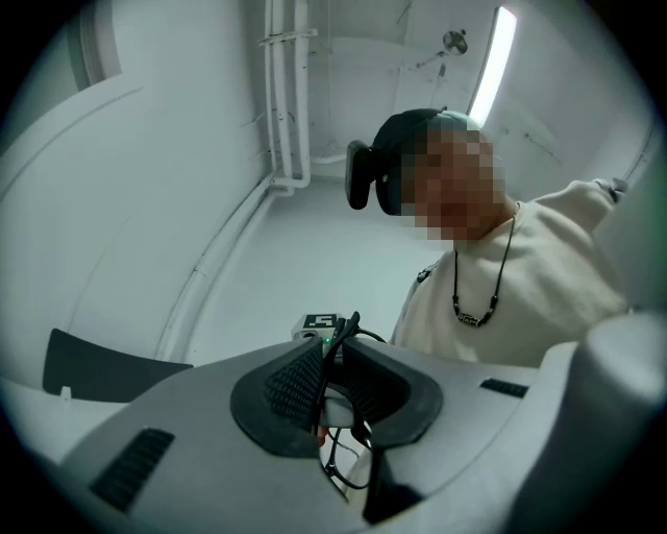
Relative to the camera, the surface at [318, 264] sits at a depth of 1.32 meters.
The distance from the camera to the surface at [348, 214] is 1.71 meters.
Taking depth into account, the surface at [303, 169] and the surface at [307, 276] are 1.08 meters apart.
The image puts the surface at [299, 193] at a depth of 1.83 meters.
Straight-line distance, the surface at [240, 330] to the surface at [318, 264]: 0.78 meters.
